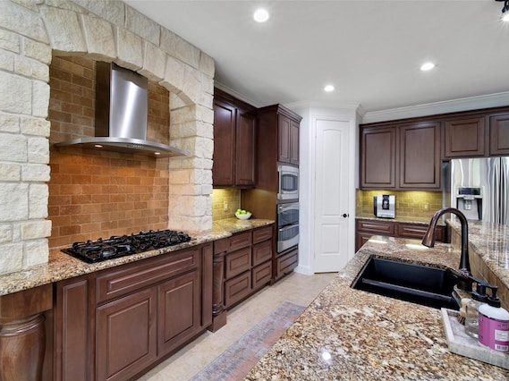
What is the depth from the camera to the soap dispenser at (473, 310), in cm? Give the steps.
Edges: (482, 282), (469, 335)
Real size across the view ≈ 17.3 cm
Size in the image = sqrt((482 - 469)^2 + (335 - 282)^2) = 55 px
Focal length ≈ 250 px
Distance from the camera = focal length * real size / size in the image = 250 * 17.3 / 55 = 78.6 cm
